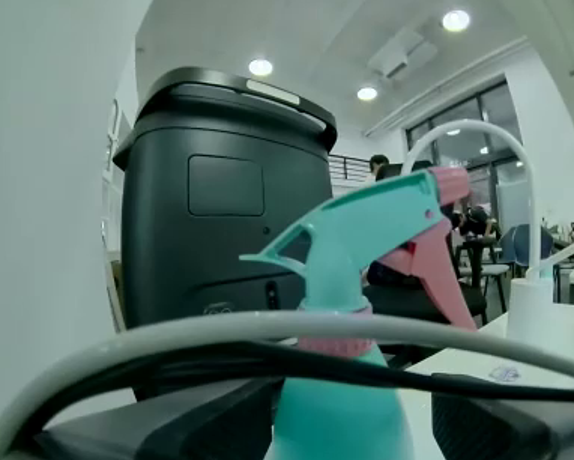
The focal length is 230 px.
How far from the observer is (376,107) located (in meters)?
6.17

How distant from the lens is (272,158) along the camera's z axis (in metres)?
0.54

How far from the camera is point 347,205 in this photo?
8.7 centimetres

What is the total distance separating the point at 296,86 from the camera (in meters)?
5.50

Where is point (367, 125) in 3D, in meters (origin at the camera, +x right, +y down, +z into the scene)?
(2.354, -3.378, 6.693)

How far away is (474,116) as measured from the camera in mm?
4074

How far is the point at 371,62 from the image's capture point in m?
4.52

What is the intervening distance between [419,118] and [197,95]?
266.44 inches

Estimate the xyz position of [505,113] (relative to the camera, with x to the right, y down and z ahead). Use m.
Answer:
(4.429, -2.842, 3.306)

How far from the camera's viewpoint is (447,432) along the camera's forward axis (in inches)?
1.84

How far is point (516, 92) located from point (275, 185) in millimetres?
5693

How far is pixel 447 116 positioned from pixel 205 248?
679.8 centimetres

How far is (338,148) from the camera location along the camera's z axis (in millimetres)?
6649

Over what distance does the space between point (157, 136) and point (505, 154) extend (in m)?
5.76

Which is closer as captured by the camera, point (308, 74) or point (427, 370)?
point (427, 370)

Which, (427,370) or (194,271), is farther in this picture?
(194,271)

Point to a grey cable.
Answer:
(137, 348)

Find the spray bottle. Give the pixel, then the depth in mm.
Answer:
[332, 453], 57 mm

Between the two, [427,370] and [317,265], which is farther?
[427,370]
